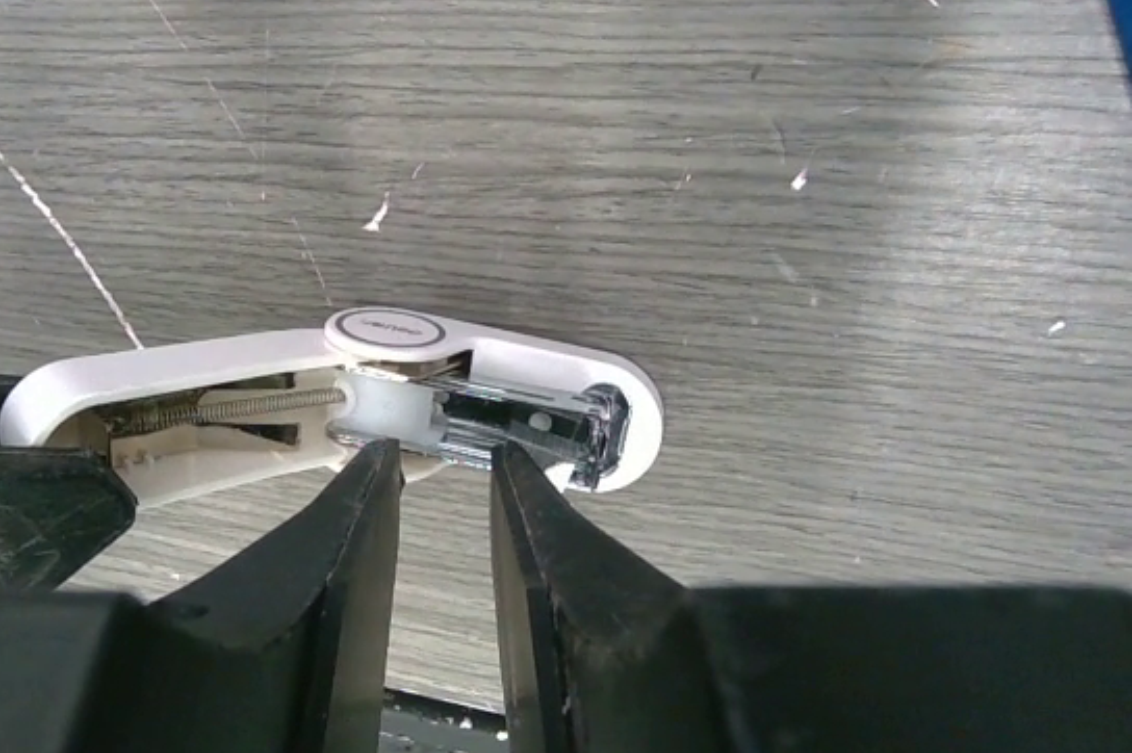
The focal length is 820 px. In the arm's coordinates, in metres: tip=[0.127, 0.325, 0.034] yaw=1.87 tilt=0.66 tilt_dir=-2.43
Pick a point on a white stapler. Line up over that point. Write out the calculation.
White stapler: at (190, 419)
Going straight down, the gripper lands at: (453, 450)
Gap right in the picture ≈ -0.039 m
Gap up in the picture ≈ 0.012 m
Picture right, in the arm's axes = (cos(yaw), sin(yaw)) = (cos(1.87), sin(1.87)) = (-0.295, 0.956)
Picture up, in the arm's axes = (-sin(yaw), cos(yaw)) = (-0.956, -0.295)
Move = gap right × picture right + gap up × picture up = -0.039 × (-0.295, 0.956) + 0.012 × (-0.956, -0.295) = (0.000, -0.041) m
New position = tip + move = (0.127, 0.325) + (0.000, -0.041) = (0.127, 0.284) m
Length of the move = √(0.000² + (-0.041)²) = 0.041 m
Lined up to begin with (within 0.02 m)? 0.041 ≥ 0.02, so no
